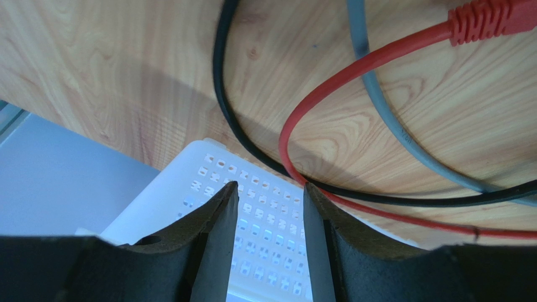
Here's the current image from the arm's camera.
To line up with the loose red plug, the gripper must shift right.
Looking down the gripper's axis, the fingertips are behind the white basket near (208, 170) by 0.044 meters.
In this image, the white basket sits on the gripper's left.
